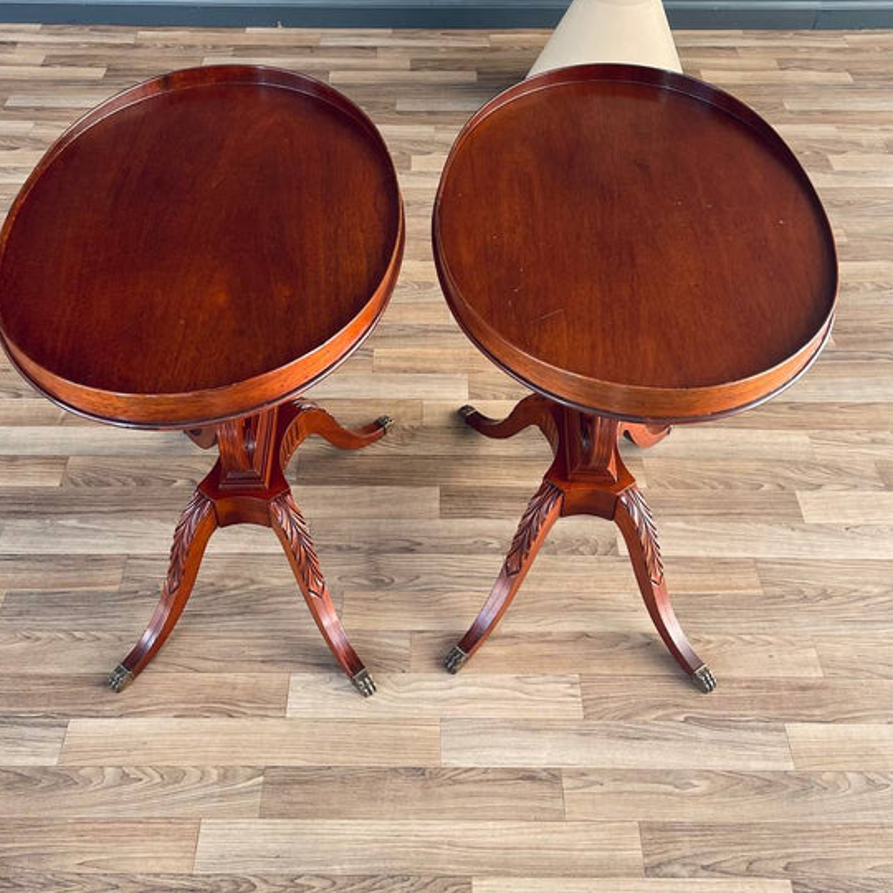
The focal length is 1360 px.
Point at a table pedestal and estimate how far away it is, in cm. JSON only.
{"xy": [577, 493], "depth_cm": 194.2}
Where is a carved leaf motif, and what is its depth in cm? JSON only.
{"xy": [298, 543], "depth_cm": 191.7}
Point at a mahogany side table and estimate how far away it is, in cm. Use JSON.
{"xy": [210, 290], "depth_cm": 169.3}
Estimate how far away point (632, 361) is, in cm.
162.0
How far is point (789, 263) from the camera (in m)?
1.739
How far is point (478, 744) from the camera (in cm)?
193.0
